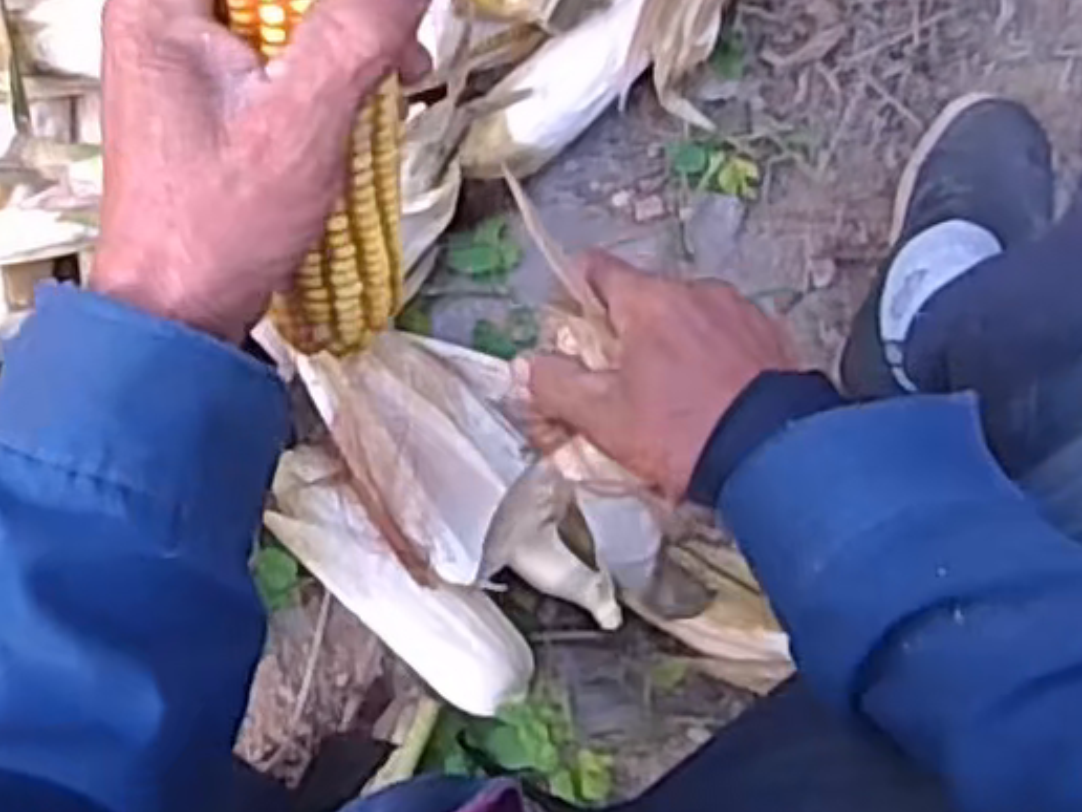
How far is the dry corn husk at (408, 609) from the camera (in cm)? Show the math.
Endpoints: (276, 473), (520, 699)
Real size ≈ 22.0 cm
Size in the image = √((520 - 276)² + (699 - 473)²) = 333 px
Focal length ≈ 1380 px
Depth = focal length · real size / size in the image = 1380 · 22.0 / 333 = 91.2 cm
